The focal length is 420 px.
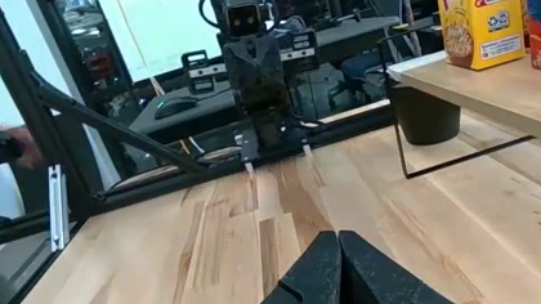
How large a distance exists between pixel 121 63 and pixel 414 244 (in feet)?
11.844

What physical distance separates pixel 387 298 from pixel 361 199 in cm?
47.1

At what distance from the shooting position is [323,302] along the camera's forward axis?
0.065 meters

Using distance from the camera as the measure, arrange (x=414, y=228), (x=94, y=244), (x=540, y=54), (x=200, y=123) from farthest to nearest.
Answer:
(x=200, y=123)
(x=94, y=244)
(x=414, y=228)
(x=540, y=54)

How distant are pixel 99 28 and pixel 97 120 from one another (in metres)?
3.192

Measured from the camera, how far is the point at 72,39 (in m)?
3.658

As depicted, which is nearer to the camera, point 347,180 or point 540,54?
point 540,54

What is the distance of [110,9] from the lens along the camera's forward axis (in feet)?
11.138

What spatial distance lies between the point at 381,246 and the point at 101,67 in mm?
3688

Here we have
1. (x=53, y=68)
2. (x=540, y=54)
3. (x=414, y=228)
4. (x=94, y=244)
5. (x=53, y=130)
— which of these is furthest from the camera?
(x=53, y=68)

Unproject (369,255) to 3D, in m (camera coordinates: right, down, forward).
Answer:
(0.021, 0.022, 0.086)

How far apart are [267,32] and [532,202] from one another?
1.289 ft

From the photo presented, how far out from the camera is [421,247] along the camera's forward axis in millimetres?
392

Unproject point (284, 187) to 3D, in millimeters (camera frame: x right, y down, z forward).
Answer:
(22, 55, 639)

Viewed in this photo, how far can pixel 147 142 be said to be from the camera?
0.759 meters

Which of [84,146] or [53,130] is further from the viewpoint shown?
[84,146]

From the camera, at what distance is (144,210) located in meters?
0.729

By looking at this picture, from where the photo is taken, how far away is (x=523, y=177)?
451mm

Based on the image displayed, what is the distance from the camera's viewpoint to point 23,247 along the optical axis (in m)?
0.749

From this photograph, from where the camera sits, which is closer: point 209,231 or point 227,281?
point 227,281

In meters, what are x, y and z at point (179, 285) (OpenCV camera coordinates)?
(-0.100, 0.149, 0.467)

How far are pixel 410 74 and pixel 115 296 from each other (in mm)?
411

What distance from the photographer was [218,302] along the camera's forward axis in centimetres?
41.3
